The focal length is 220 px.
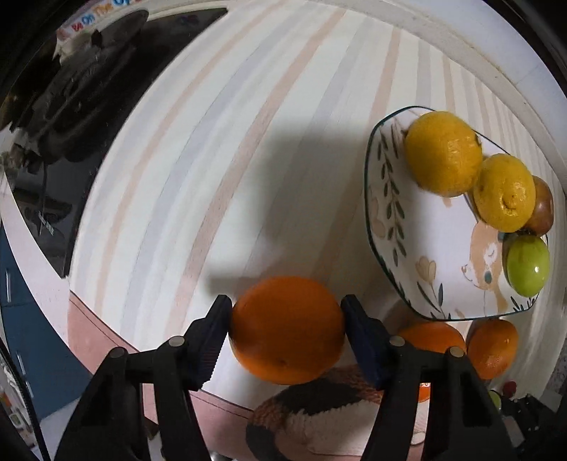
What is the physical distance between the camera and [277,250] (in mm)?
142

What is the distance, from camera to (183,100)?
5.99 inches

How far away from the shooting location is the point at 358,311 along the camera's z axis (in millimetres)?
95

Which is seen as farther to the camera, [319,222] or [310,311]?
[319,222]

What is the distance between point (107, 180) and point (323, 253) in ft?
0.666

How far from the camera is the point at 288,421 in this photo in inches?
5.21

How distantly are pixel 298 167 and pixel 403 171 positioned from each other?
0.077 metres

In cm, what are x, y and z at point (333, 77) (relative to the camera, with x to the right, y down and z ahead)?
(4.4, -14.7, 15.2)

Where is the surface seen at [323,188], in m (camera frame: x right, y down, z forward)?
(0.026, -0.036, 0.145)

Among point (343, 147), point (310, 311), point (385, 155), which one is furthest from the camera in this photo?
point (343, 147)

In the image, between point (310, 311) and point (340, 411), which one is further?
point (340, 411)

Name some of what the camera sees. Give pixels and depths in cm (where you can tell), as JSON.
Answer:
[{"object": "patterned plate", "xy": [396, 227], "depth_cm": 13.1}, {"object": "green fruit", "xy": [527, 265]}, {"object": "brownish fruit", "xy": [542, 209]}, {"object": "orange", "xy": [287, 329], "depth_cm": 9.1}, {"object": "striped tablecloth", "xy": [212, 159], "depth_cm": 14.7}]

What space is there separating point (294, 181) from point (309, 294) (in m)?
0.080

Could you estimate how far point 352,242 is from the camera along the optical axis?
0.142 meters

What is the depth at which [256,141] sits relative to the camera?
0.485 ft

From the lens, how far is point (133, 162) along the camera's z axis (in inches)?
5.85

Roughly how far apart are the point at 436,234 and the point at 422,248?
0.060 ft

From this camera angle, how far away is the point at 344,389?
134mm
